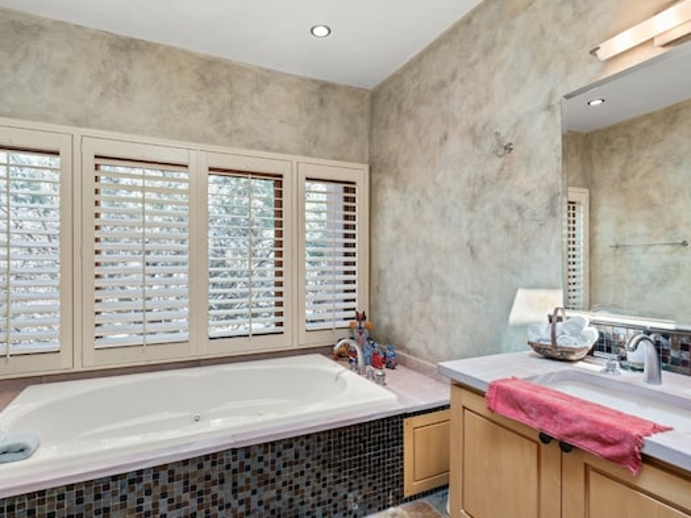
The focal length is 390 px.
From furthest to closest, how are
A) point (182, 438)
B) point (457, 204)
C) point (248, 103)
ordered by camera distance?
point (248, 103) → point (457, 204) → point (182, 438)

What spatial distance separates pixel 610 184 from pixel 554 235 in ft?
0.95

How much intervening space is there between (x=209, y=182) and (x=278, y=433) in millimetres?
1731

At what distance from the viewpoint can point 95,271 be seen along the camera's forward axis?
7.53 ft

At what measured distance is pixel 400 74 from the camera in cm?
284

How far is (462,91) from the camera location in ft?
7.46

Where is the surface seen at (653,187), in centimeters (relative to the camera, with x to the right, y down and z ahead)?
(112, -26, 146)

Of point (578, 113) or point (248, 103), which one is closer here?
point (578, 113)

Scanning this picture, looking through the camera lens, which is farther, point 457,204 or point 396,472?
point 457,204

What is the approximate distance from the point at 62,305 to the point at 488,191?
8.13 feet

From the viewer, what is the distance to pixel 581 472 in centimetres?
104

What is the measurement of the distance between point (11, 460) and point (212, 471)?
0.70 meters

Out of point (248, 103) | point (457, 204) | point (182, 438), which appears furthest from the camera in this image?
point (248, 103)

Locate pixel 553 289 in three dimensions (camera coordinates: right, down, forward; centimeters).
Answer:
(94, 14, 178)

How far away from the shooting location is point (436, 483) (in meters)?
2.05

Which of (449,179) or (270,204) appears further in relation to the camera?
(270,204)

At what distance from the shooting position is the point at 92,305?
2299 millimetres

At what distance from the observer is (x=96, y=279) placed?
7.59ft

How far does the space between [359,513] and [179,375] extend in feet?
4.42

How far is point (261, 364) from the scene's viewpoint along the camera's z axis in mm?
2684

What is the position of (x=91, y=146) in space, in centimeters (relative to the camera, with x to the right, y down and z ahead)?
(-152, -67, 231)

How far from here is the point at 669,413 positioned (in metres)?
1.19

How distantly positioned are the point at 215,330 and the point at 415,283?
1.40m
